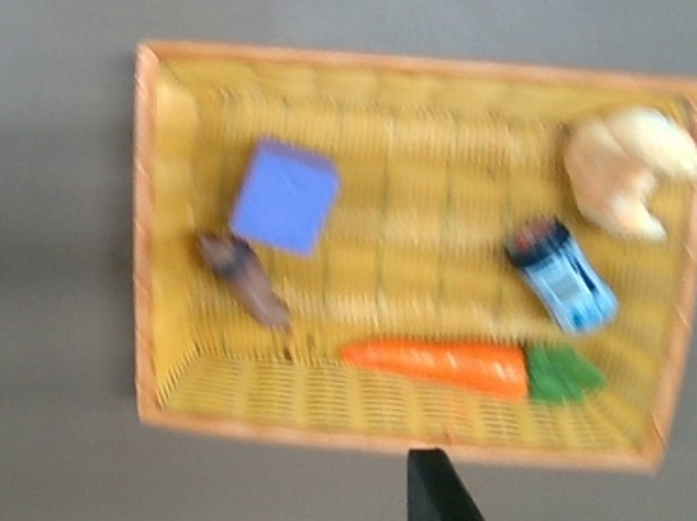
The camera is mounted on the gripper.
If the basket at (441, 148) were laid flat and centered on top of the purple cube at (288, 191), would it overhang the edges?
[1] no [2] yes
[2]
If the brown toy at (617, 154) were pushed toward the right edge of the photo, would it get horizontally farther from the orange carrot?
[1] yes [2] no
[1]
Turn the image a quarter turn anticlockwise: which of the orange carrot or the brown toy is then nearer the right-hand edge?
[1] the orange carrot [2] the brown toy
[1]
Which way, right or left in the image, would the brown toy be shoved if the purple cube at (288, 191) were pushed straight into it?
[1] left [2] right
[2]
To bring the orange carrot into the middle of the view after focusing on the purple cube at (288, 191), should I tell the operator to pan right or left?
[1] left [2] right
[2]
